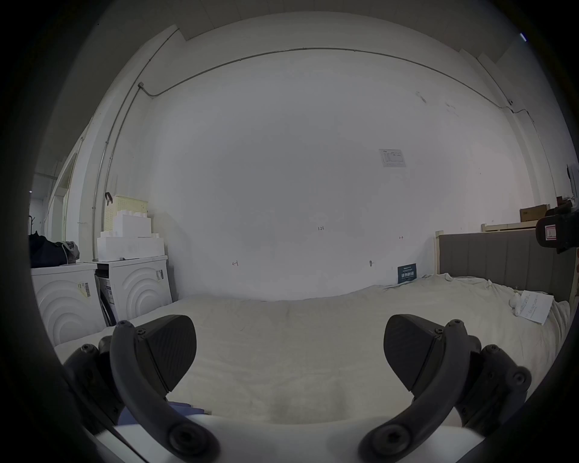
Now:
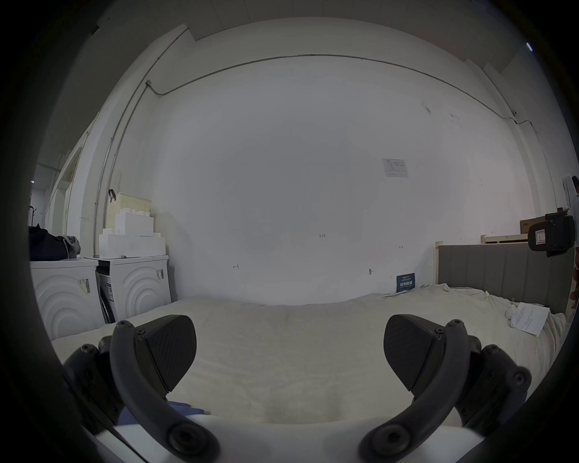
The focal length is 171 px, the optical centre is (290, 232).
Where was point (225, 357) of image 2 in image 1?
[226, 354]
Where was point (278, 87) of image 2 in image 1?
[271, 82]
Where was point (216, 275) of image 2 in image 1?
[216, 273]
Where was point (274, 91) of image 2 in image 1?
[267, 86]
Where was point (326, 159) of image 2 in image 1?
[322, 151]
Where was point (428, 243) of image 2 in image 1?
[428, 233]
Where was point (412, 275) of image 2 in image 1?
[414, 265]
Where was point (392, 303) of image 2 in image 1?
[394, 295]
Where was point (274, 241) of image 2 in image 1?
[272, 236]
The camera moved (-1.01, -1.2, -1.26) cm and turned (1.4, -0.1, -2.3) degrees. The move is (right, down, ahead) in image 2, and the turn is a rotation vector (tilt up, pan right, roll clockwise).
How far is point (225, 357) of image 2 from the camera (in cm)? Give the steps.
In image 1: (226, 354)
Lens distortion: too large to triangulate
Estimated depth ≈ 48.0 cm
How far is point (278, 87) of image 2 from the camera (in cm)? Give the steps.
In image 1: (271, 82)
Lens distortion: too large to triangulate
Estimated depth ≈ 132.0 cm
